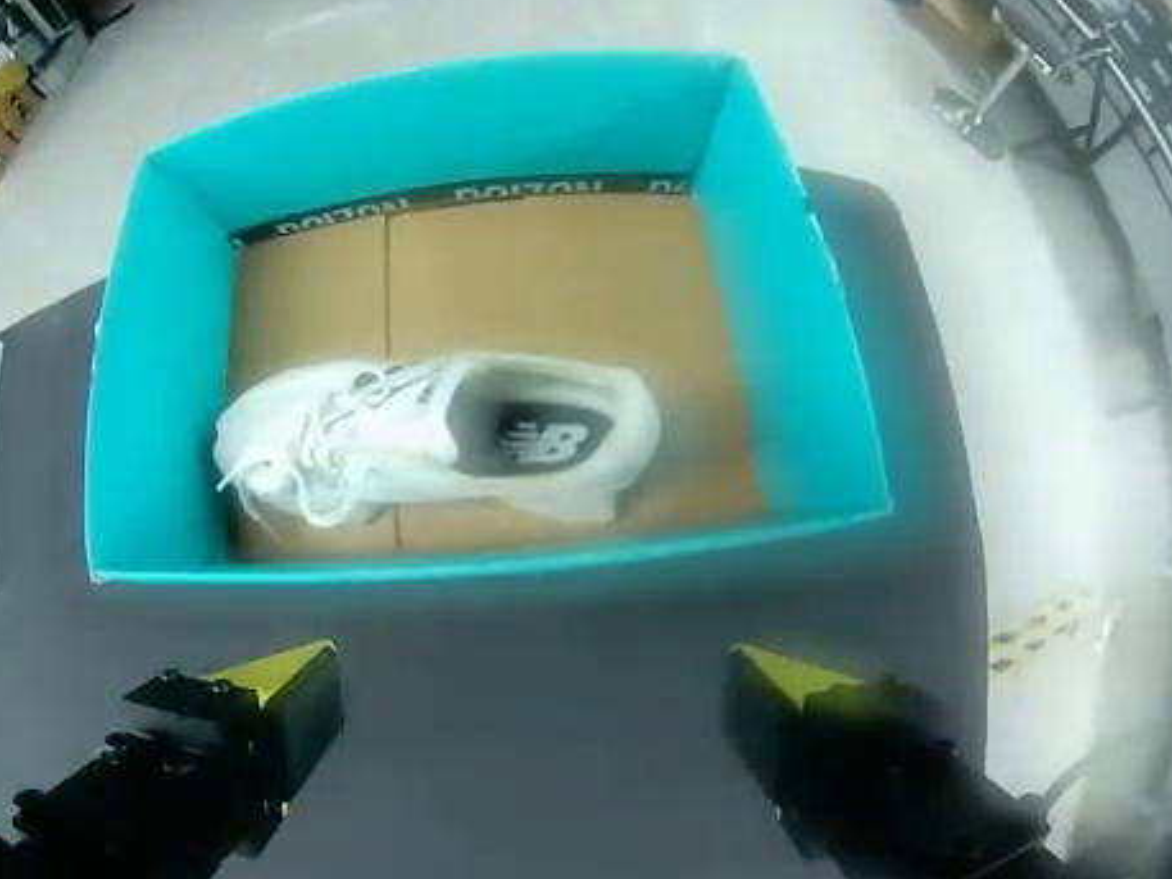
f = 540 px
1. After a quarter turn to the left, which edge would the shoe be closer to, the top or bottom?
bottom
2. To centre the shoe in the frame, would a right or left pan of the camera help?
left
